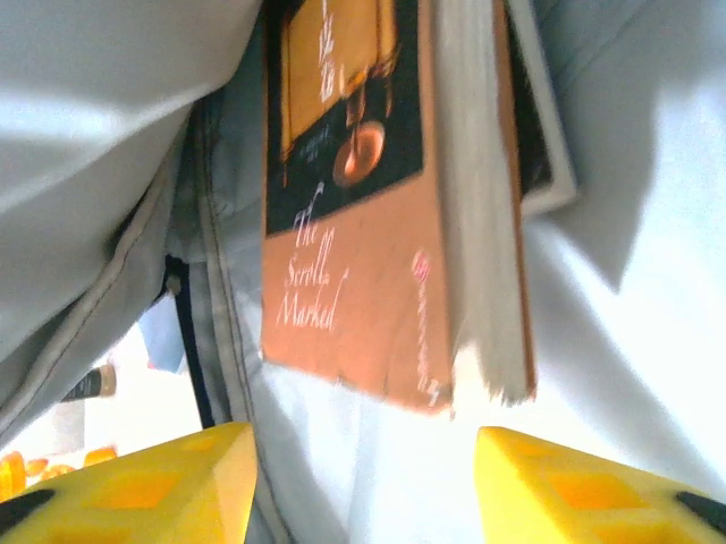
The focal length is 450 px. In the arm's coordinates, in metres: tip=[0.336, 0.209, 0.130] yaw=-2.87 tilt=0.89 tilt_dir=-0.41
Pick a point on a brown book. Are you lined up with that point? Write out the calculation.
Brown book: at (363, 237)
Going straight down, the gripper lands at: (538, 393)
Offset right in the picture ~ -0.038 m
Offset up in the picture ~ 0.054 m
Picture right, in the arm's axes = (cos(yaw), sin(yaw)) = (cos(-2.87), sin(-2.87)) = (-0.963, -0.268)
Picture up, in the arm's axes = (-sin(yaw), cos(yaw)) = (0.268, -0.963)
Move = offset right * picture right + offset up * picture up = -0.038 * (-0.963, -0.268) + 0.054 * (0.268, -0.963) = (0.051, -0.042) m
Goal = tip + move = (0.336, 0.209) + (0.051, -0.042) = (0.387, 0.167) m
Distance to move = sqrt(0.051**2 + (-0.042)**2) = 0.066 m
Lined up (within 0.02 m)? 0.066 >= 0.02, so no
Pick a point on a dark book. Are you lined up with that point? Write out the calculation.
Dark book: at (542, 137)
Going straight down, the gripper lands at: (538, 393)
Offset right in the picture ~ 0.016 m
Offset up in the picture ~ 0.080 m
Picture right, in the arm's axes = (cos(yaw), sin(yaw)) = (cos(-2.87), sin(-2.87)) = (-0.963, -0.268)
Picture up, in the arm's axes = (-sin(yaw), cos(yaw)) = (0.268, -0.963)
Move = offset right * picture right + offset up * picture up = 0.016 * (-0.963, -0.268) + 0.080 * (0.268, -0.963) = (0.006, -0.081) m
Goal = tip + move = (0.336, 0.209) + (0.006, -0.081) = (0.342, 0.128) m
Distance to move = sqrt(0.006**2 + (-0.081)**2) = 0.081 m
Lined up (within 0.02 m)? 0.081 >= 0.02, so no
